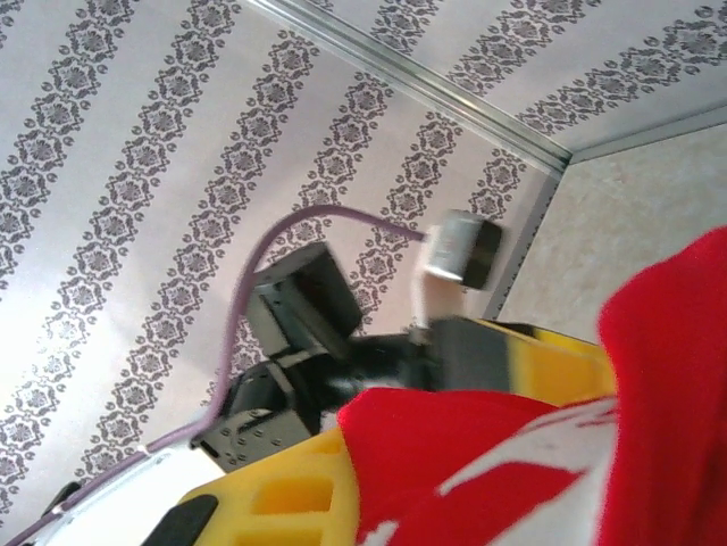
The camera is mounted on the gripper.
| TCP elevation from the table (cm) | 30.2 |
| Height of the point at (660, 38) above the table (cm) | 10.0 |
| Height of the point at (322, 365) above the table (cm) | 28.3 |
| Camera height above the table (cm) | 33.3 |
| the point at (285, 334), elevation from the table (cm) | 31.7 |
